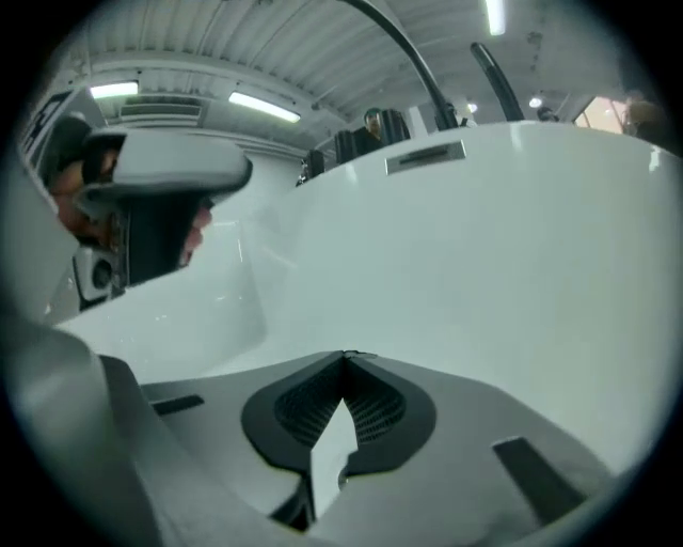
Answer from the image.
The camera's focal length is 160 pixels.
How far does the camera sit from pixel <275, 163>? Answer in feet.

approx. 10.0 feet

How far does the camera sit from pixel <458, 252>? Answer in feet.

approx. 0.6 feet

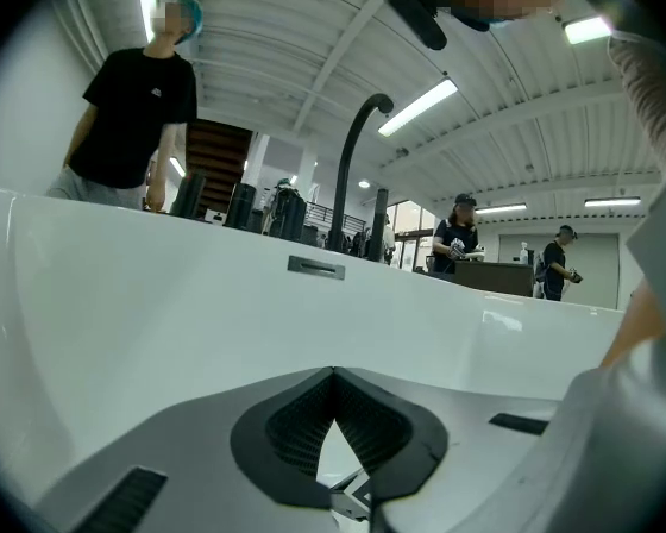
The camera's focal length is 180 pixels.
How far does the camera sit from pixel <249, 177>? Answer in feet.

approx. 8.9 feet

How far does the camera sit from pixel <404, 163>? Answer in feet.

approx. 9.2 feet

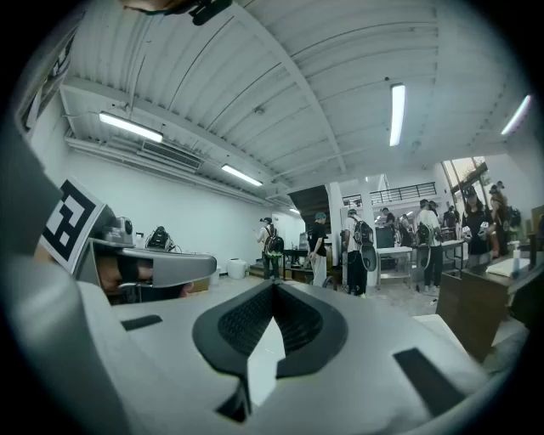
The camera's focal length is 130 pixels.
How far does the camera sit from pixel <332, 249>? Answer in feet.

approx. 10.1 feet

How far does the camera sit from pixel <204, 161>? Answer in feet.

approx. 8.7 feet

